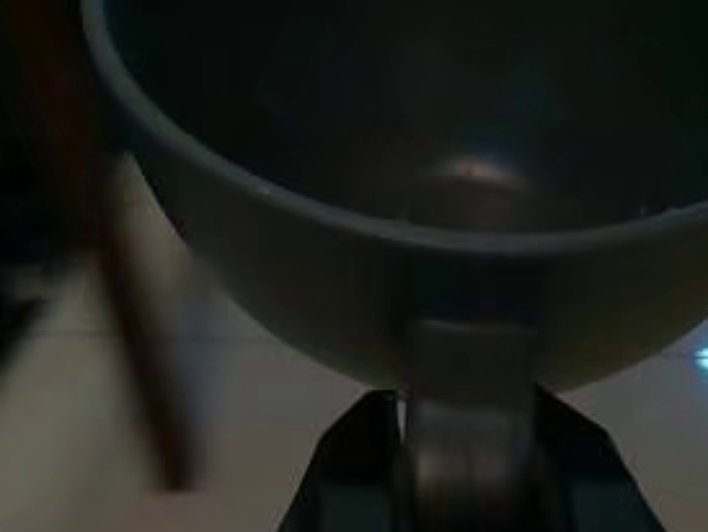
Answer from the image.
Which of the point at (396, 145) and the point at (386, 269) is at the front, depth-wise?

the point at (386, 269)

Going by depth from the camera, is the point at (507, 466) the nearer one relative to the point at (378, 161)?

yes

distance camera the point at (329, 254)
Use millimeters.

92 millimetres

